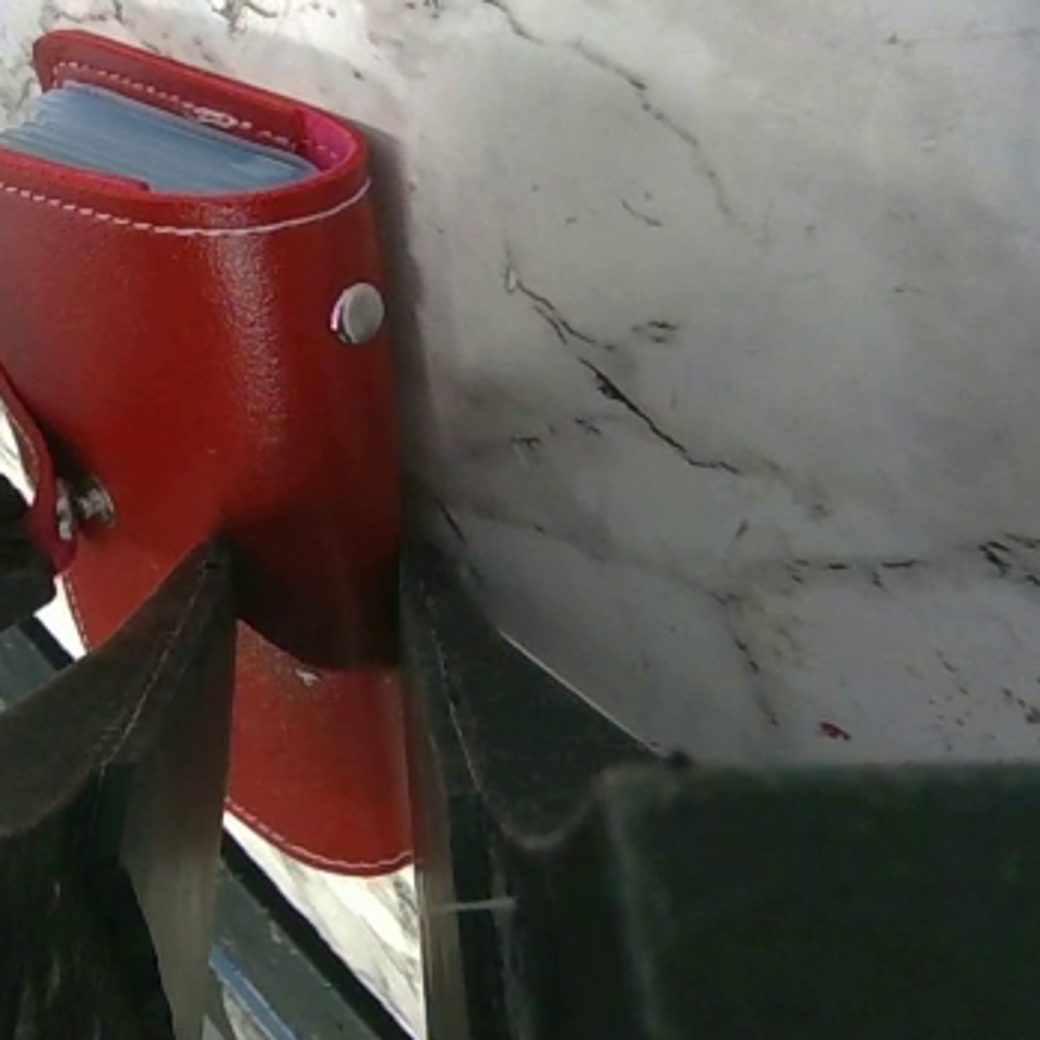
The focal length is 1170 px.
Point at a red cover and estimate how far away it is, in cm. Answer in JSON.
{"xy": [174, 368], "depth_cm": 13.0}
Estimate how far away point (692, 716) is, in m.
0.13
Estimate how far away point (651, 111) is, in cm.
9.5
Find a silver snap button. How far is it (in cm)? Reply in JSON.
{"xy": [359, 308], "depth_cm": 12.1}
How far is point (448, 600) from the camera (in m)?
0.12
